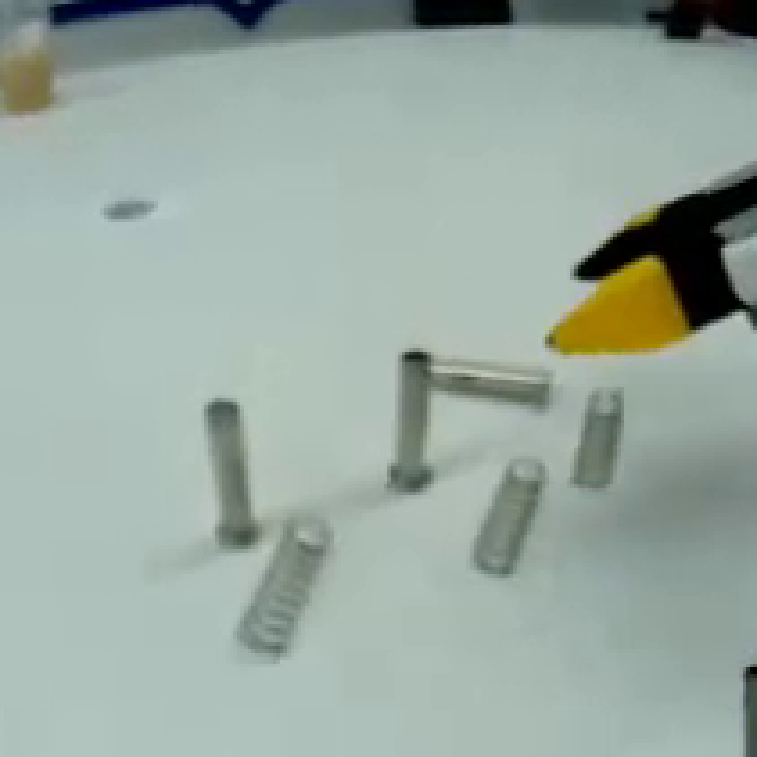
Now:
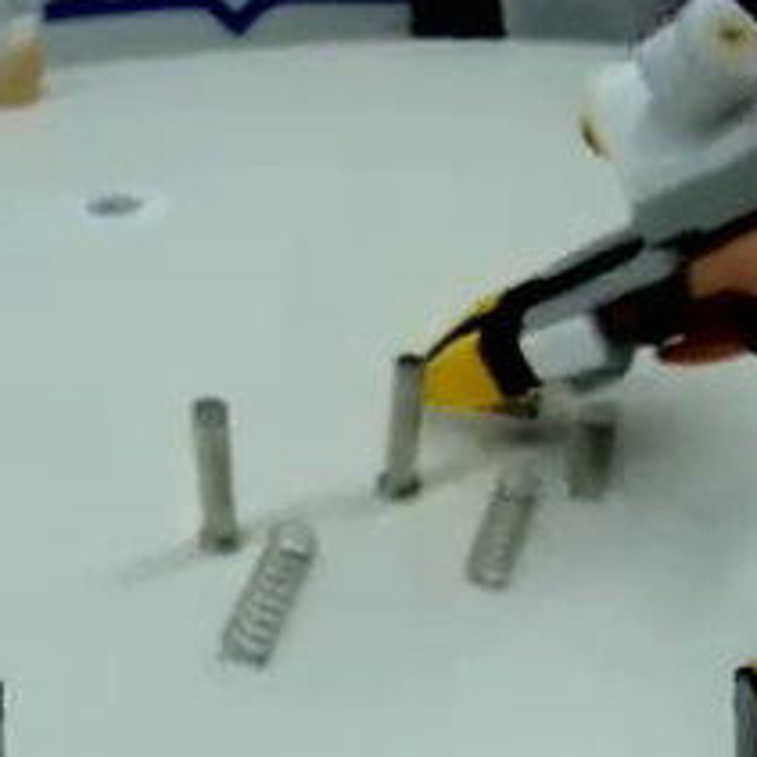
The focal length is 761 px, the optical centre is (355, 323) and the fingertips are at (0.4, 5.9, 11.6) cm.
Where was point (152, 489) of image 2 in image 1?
[166, 489]
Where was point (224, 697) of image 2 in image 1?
[240, 691]
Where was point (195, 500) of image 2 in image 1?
[211, 497]
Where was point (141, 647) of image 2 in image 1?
[159, 642]
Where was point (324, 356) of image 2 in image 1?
[334, 354]
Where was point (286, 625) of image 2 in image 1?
[302, 617]
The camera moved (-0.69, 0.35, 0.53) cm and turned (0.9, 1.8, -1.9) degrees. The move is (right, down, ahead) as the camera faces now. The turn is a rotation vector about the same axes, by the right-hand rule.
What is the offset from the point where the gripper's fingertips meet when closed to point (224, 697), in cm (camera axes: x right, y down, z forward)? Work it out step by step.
Match in image 1: (240, 691)
Lens distortion: significant, but it mostly cancels in the depth
Corrected for the turn = (240, 691) rotated by (-0.9, -1.8, 1.9) degrees = (202, 703)
Parallax in x = 202 − 224 = -22 px
Pixels from centre = 202 − 355 = -153 px
Depth = (focal length × move right − pixels from centre × move ahead) ÷ parallax = (761 × (-0.69) − (-153) × 0.53) ÷ (-22) = (-525.09 − (-81.09)) ÷ (-22) = -444 ÷ (-22) = 20.2 cm
Right of the camera ≈ -3.9 cm
Down from the camera ≈ 11.0 cm
From the fingertips = (right, down, depth) − fingertips = (-3.9, 11.0, 20.2) − (0.4, 5.9, 11.6) = (-4.3, 5.1, 8.6) cm
Would closing now pinch that exact spot? no
